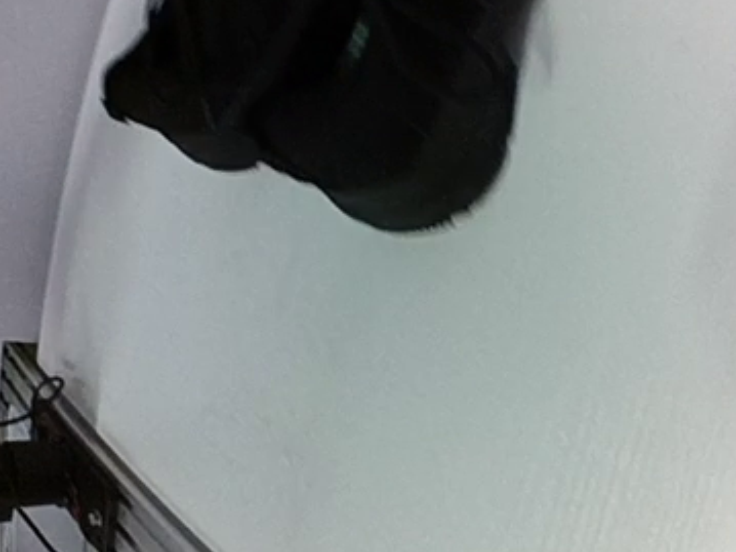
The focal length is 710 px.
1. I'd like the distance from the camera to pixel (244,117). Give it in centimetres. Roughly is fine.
Around 38 centimetres.
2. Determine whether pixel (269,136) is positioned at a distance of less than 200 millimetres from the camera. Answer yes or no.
No
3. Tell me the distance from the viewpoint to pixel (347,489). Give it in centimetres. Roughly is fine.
Maybe 40 centimetres.
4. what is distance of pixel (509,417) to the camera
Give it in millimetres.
327 millimetres from the camera.
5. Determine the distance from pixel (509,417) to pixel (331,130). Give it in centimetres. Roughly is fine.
The distance is about 16 centimetres.
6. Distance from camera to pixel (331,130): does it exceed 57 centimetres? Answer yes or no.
No
